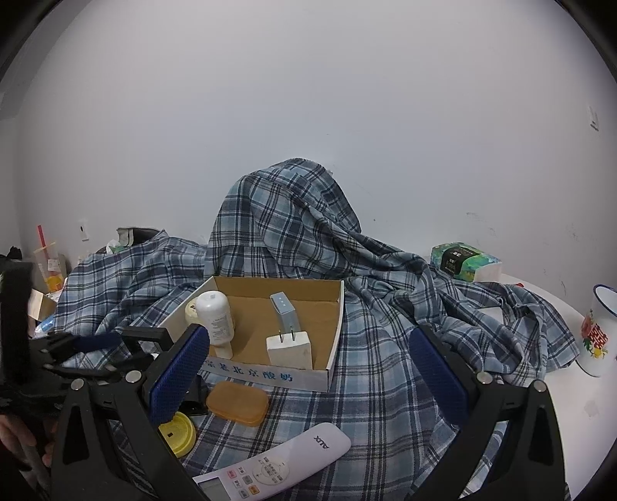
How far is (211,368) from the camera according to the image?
0.245 metres

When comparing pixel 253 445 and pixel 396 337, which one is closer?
pixel 253 445

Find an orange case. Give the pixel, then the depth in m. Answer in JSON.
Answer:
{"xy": [237, 403], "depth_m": 0.197}

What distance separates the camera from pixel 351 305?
0.367m

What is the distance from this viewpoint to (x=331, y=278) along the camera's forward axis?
43.2cm

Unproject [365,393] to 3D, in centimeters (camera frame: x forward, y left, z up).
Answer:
(21.7, -6.1, -14.4)

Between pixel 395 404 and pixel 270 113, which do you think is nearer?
pixel 395 404

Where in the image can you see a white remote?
(282, 464)

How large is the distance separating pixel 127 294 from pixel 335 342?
41.2cm

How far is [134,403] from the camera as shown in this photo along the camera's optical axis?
47mm

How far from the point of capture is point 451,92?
374 mm

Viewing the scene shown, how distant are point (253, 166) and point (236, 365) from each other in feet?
1.446

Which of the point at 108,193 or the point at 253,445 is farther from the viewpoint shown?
the point at 108,193

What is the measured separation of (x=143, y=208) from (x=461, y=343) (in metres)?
0.823

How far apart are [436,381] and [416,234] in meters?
0.504

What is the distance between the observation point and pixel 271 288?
1.313 ft

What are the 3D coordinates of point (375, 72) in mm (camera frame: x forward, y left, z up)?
(392, -150, 411)

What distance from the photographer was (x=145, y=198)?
23.05 inches

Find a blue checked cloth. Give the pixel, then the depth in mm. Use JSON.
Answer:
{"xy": [386, 385], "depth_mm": 220}

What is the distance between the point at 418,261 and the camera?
0.332 metres
